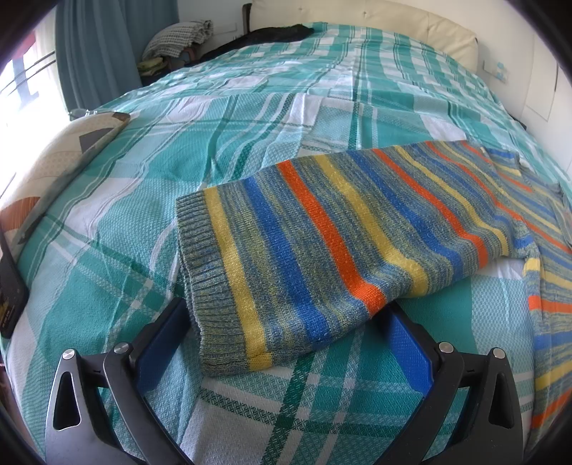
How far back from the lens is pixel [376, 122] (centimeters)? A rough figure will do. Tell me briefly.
20 centimeters or so.
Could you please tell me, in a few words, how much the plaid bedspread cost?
Can't tell from the photo.
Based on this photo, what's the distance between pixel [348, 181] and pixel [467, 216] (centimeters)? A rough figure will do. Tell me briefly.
They're about 9 centimeters apart.
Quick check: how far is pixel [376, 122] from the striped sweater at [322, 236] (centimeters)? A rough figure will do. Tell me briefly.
Just about 17 centimeters.
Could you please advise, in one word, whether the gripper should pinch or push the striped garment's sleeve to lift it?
Pinch
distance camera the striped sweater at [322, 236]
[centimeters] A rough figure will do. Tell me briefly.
The striped sweater at [322, 236] sits about 11 centimeters away.
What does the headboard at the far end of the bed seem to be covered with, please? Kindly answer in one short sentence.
It seems to be covered with cream-coloured padded leather or a similar material.
